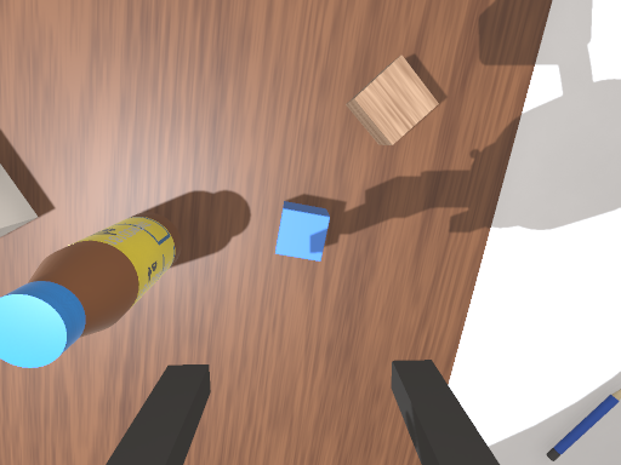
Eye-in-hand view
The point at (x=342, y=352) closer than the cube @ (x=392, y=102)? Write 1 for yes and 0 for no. 0
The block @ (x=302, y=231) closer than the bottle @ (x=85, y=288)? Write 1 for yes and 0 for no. 0
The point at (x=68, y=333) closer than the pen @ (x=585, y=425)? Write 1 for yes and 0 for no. 1
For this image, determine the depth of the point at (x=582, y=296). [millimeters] 287
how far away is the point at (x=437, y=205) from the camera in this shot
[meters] 0.262
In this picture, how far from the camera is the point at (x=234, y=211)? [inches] 10.1
